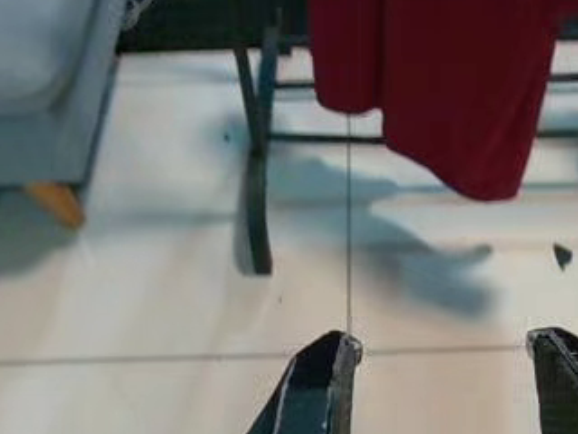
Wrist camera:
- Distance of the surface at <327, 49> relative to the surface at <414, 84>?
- around 4.9in
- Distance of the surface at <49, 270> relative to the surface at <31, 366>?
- around 5.9in
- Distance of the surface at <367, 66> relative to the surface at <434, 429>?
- around 17.3in
